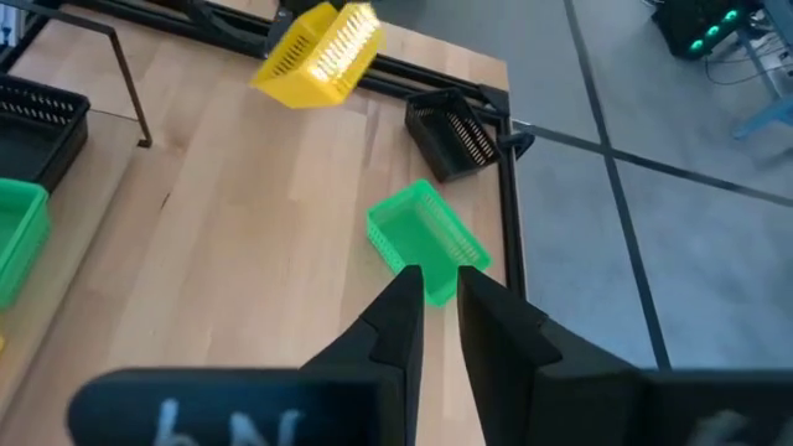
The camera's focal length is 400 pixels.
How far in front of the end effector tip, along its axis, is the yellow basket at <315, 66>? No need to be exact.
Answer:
Approximately 0.30 m.
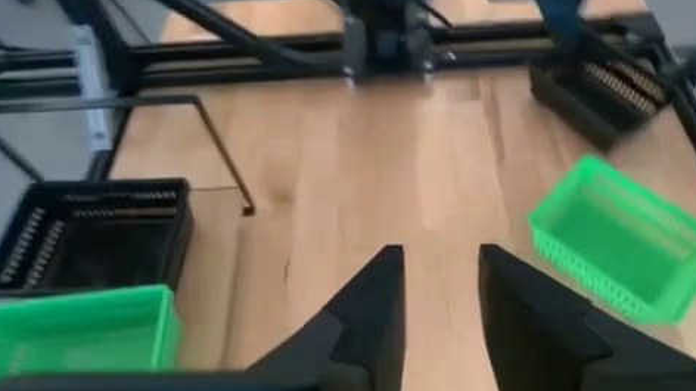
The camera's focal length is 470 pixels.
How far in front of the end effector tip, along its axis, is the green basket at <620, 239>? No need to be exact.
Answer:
Approximately 0.34 m.
